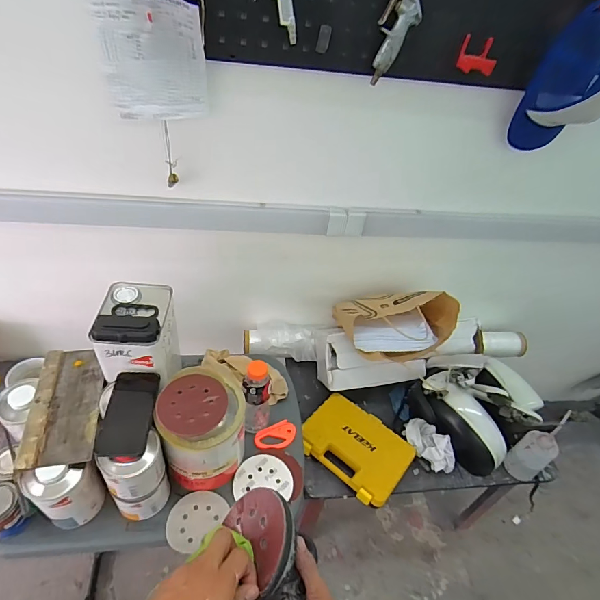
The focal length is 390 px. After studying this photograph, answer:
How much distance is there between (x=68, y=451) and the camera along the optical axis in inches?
25.83

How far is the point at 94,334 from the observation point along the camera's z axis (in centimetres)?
68.3

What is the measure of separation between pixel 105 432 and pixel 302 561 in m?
0.394

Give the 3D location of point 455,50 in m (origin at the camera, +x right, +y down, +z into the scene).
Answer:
(0.304, -0.484, 0.787)

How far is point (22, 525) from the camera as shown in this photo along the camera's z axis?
2.253ft

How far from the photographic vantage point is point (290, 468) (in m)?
0.837

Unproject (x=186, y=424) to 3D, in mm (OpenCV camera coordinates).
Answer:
(-193, 213, 650)

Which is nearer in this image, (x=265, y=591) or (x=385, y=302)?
(x=265, y=591)

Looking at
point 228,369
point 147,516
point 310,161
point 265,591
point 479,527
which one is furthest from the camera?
point 479,527

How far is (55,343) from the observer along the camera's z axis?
4.392ft

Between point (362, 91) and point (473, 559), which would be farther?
point (473, 559)

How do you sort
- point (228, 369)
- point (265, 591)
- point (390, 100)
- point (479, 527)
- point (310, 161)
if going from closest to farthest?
point (265, 591) < point (228, 369) < point (390, 100) < point (310, 161) < point (479, 527)

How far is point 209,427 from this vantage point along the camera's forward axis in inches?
25.93

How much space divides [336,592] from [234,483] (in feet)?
2.522

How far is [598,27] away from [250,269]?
956 mm

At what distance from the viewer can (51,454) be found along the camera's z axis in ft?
2.116

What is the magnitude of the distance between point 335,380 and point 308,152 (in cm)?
71.7

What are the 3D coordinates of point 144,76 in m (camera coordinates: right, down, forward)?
(-0.285, -0.405, 0.724)

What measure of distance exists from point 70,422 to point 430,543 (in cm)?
129.2

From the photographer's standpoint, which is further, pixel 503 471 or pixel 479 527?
pixel 479 527

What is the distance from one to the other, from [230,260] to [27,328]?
74.2 centimetres

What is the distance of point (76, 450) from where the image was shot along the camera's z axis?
0.660m

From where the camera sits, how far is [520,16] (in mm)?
770
